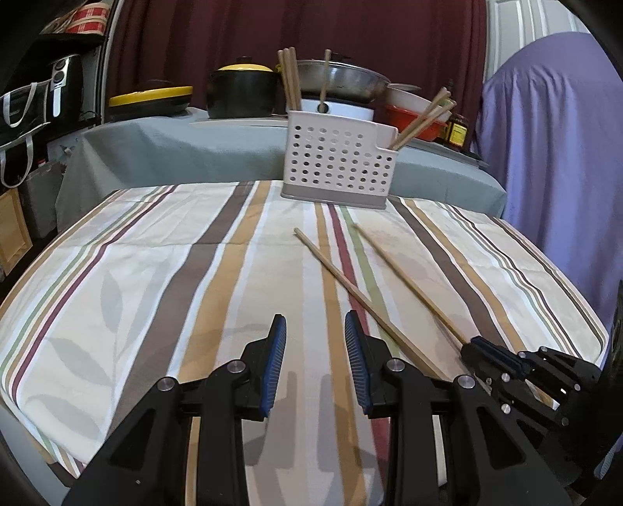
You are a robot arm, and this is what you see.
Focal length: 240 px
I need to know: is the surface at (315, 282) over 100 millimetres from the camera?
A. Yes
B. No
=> A
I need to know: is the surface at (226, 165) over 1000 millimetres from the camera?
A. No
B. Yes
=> A
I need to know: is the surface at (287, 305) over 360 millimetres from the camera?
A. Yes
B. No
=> B
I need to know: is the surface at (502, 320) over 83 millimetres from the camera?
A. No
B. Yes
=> B
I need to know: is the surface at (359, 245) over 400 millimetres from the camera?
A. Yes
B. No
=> B
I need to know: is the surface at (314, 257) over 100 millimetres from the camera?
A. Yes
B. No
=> A
